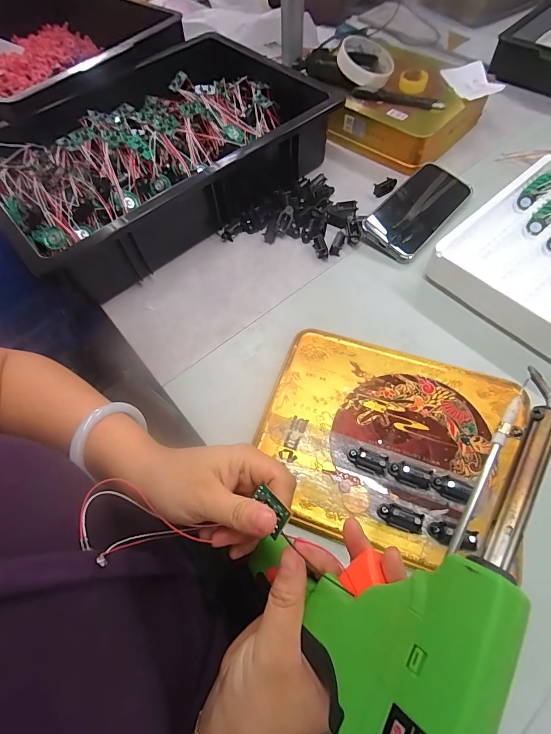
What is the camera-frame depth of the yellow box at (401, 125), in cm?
54.2
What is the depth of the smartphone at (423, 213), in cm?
46.8
